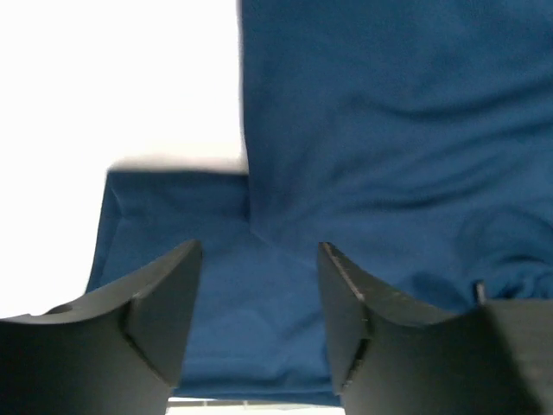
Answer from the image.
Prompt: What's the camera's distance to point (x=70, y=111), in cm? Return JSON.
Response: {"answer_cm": 15.6}

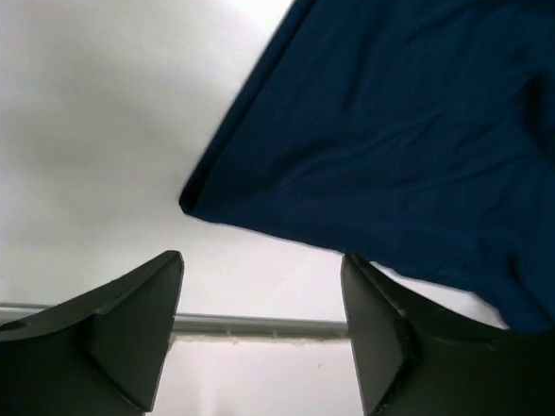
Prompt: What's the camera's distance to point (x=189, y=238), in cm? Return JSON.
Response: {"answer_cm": 24.8}

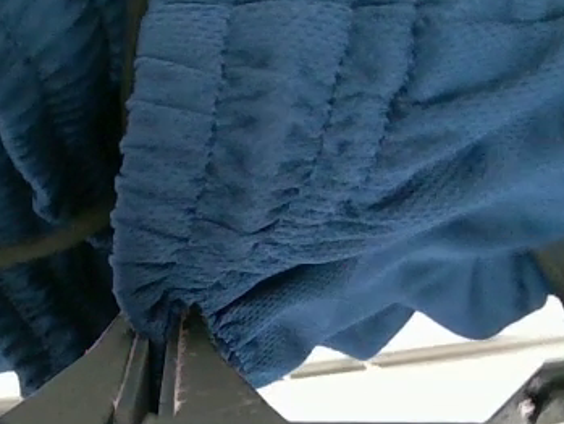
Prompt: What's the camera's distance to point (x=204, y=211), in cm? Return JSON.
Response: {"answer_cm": 12.3}

